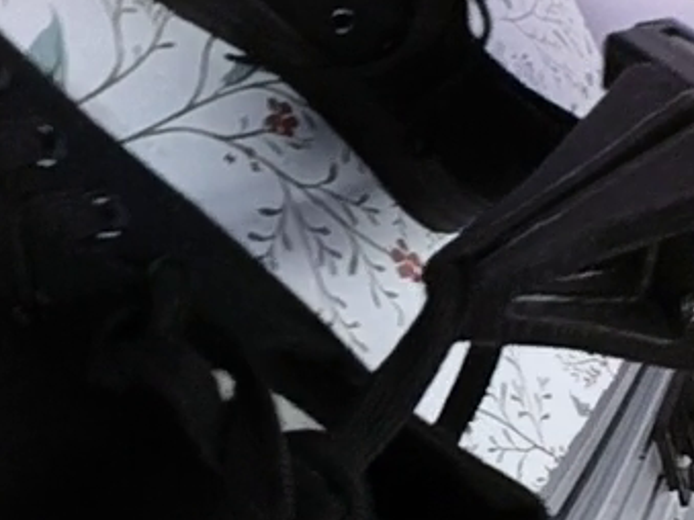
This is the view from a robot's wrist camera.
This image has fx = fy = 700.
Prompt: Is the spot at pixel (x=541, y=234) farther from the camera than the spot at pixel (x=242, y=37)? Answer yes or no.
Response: no

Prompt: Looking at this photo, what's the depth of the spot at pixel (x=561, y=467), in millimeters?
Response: 320

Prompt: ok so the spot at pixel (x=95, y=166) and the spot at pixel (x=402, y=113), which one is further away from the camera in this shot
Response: spot at pixel (x=402, y=113)

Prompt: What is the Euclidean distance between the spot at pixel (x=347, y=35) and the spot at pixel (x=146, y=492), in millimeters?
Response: 155

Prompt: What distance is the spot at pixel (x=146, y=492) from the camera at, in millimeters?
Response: 114

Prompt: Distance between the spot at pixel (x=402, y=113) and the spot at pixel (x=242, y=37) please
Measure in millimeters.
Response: 59

